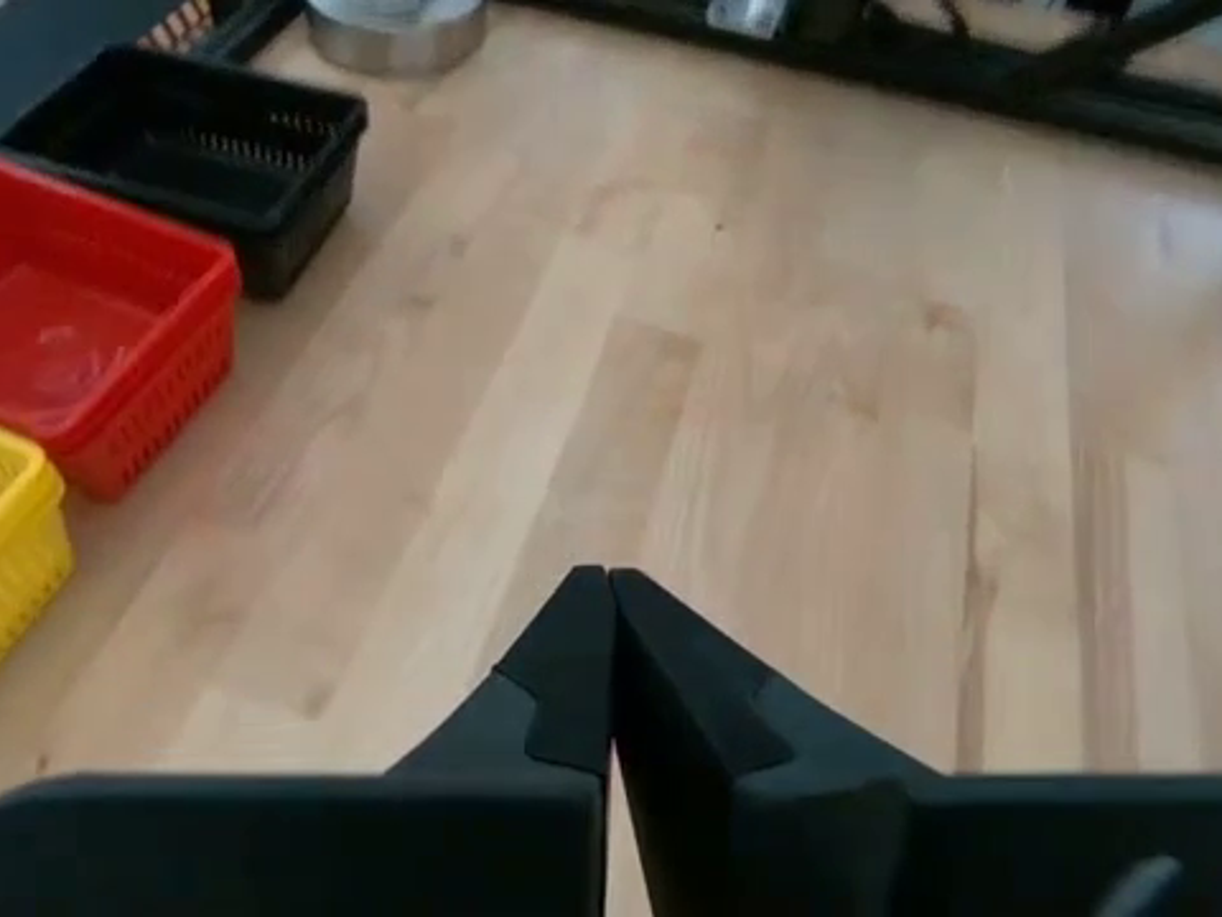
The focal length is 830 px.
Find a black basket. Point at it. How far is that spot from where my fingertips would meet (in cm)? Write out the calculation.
Where the fingertips would meet: at (607, 611), depth ≈ 11.0 cm
Black basket: at (210, 141), depth ≈ 46.7 cm
Forward = object depth - fingertip depth = 46.7 - 11.0 = 35.7 cm
Right of the fingertips ≈ -19.3 cm
Down from the fingertips ≈ -20.4 cm
Total distance = √(forward² + right² + down²) = √(35.7² + (-19.3)² + (-20.4)²) = 45.4 cm
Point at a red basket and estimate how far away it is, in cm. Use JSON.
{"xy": [11, 291], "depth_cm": 40.3}
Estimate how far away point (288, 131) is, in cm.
44.7
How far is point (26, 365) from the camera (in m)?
0.384
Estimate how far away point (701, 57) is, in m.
0.585
